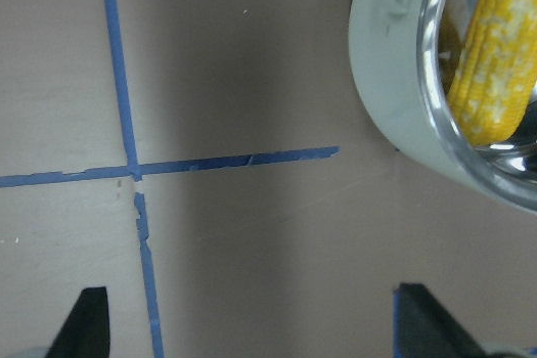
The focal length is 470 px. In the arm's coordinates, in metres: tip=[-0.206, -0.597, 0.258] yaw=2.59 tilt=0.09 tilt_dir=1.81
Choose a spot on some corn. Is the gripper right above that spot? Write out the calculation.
Corn: at (494, 78)
Going straight down, the gripper lands at: (209, 140)
Error right in the image ≈ 0.187 m
Error up in the image ≈ 0.056 m
Image right, in the arm's axes = (cos(yaw), sin(yaw)) = (cos(2.59), sin(2.59)) = (-0.852, 0.524)
Image up, in the arm's axes = (-sin(yaw), cos(yaw)) = (-0.524, -0.852)
Move = error right × image right + error up × image up = 0.187 × (-0.852, 0.524) + 0.056 × (-0.524, -0.852) = (-0.189, 0.050) m
Goal = tip + move = (-0.206, -0.597) + (-0.189, 0.050) = (-0.395, -0.547) m
Length of the move = √((-0.189)² + 0.050²) = 0.196 m
Lined up (within 0.02 m)? 0.196 ≥ 0.02, so no
